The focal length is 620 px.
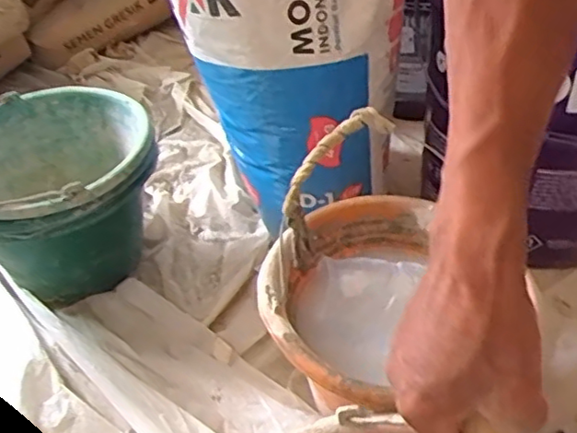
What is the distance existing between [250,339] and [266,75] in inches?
11.96

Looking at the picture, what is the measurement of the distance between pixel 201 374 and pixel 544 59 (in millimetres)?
514

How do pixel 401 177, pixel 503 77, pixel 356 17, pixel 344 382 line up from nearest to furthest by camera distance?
pixel 503 77, pixel 344 382, pixel 356 17, pixel 401 177

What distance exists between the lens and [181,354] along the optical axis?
714 millimetres

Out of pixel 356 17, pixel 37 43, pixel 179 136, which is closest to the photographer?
pixel 356 17

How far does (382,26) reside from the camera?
2.162 ft

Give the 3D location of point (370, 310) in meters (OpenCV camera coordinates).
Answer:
(0.073, 0.084, 0.556)

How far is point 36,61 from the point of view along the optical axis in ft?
4.130

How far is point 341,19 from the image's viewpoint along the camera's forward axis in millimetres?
631

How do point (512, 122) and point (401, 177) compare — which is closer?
point (512, 122)

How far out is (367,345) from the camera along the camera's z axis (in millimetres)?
557

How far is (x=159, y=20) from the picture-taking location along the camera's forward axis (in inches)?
54.59

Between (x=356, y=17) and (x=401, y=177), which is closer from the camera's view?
(x=356, y=17)

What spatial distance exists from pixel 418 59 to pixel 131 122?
457mm

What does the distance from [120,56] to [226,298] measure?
0.762 m

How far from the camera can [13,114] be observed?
0.808m

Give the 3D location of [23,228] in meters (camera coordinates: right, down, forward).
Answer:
(-0.279, 0.013, 0.643)

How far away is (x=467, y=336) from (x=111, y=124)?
2.093 ft

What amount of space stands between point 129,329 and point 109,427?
0.422 ft

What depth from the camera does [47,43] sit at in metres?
1.262

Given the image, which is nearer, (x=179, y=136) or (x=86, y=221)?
(x=86, y=221)

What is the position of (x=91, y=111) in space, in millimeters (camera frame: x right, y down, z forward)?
(-269, -144, 838)

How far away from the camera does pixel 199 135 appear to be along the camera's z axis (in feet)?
3.570
